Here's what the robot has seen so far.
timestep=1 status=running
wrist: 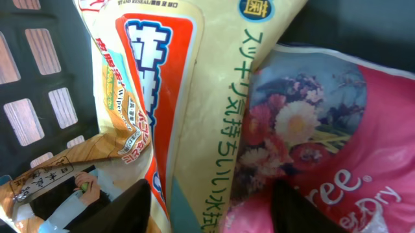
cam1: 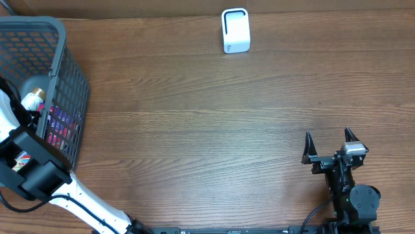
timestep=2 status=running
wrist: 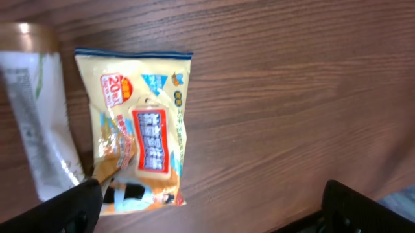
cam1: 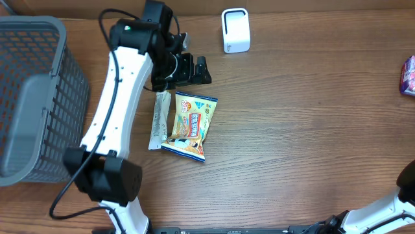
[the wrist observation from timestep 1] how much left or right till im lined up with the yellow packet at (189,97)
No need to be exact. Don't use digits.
Left: six millimetres
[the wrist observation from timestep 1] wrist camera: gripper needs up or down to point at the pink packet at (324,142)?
Up
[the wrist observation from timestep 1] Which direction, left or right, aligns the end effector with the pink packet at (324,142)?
Right
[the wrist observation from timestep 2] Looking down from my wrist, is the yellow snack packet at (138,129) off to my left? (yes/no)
Yes
